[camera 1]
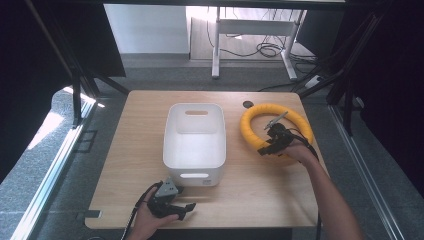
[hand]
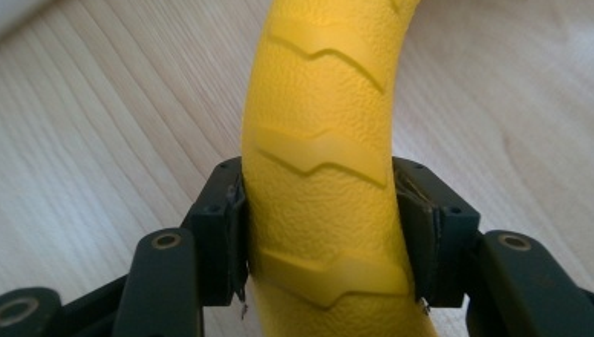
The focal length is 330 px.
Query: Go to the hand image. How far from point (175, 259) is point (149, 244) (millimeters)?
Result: 8 mm
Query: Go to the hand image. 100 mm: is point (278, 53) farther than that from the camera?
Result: no
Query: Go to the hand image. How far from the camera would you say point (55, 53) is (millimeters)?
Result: 162 mm
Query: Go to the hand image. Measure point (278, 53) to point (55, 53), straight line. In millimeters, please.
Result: 148 mm
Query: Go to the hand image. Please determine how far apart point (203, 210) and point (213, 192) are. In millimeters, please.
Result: 9 mm
